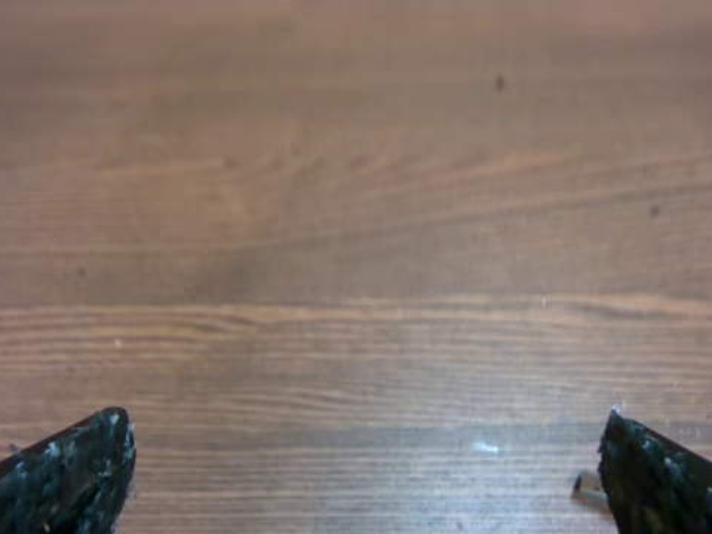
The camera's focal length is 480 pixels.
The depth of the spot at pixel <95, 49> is 45 cm.
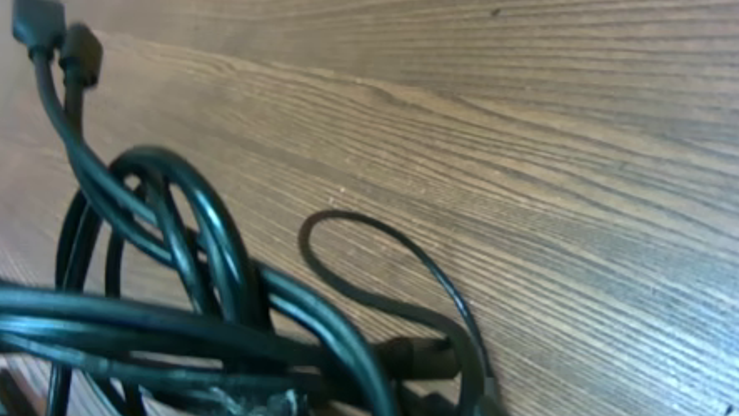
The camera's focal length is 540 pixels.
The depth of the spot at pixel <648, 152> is 27 cm.
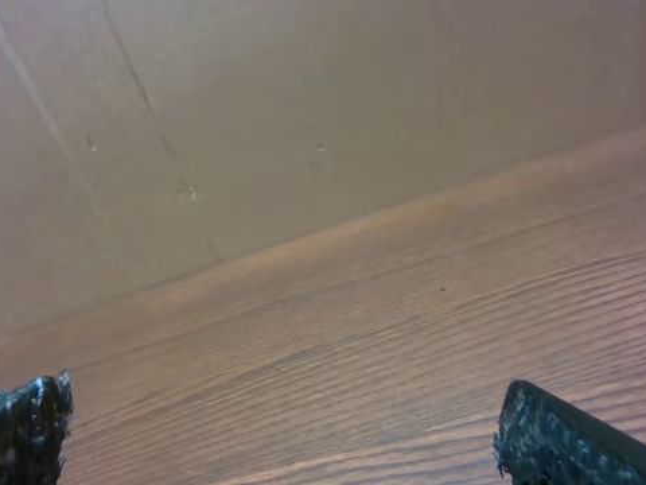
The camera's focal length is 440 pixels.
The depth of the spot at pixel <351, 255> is 54 cm.
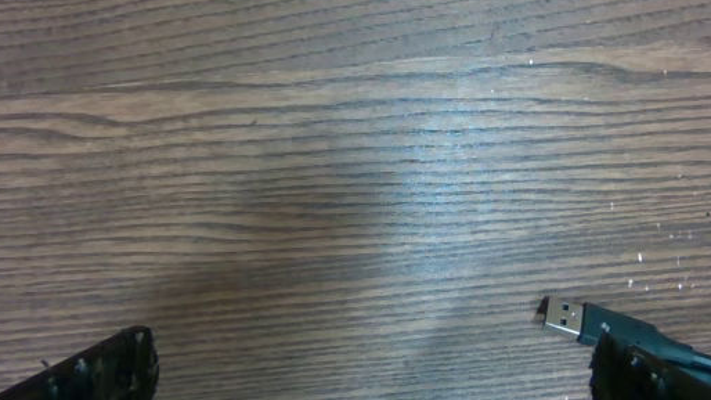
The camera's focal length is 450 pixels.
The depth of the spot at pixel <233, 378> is 17 cm.
